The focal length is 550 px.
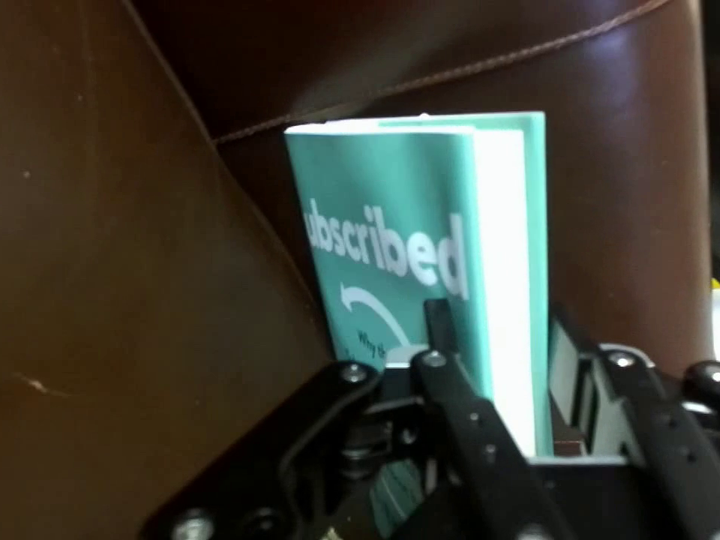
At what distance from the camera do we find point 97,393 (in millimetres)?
168

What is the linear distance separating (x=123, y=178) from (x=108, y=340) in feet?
0.18

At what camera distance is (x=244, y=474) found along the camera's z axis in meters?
0.09

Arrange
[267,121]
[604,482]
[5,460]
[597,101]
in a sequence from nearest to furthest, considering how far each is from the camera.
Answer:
[604,482], [5,460], [597,101], [267,121]

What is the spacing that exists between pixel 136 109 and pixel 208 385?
0.341 ft

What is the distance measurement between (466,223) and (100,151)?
0.12 meters

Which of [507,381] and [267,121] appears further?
[267,121]

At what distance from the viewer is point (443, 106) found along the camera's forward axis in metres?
0.24

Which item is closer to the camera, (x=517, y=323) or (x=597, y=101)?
(x=517, y=323)

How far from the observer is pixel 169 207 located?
0.686 ft

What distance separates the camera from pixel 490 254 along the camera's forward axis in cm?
15.0

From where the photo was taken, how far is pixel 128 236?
0.613 feet

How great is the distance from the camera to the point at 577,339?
0.444ft

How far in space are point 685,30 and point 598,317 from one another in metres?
0.15

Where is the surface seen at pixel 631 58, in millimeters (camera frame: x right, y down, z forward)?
(109, -85, 215)

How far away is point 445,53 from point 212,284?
0.14 metres

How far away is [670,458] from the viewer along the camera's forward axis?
0.08 meters

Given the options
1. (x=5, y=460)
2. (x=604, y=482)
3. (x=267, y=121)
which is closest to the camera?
(x=604, y=482)

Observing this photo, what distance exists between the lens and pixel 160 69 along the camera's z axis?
235 millimetres

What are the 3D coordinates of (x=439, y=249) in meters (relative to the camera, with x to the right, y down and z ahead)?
(0.023, -0.006, 0.156)

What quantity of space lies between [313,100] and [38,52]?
117 millimetres

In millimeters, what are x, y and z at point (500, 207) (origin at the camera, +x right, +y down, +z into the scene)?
(38, -17, 148)

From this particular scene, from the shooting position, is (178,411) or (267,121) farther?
(267,121)
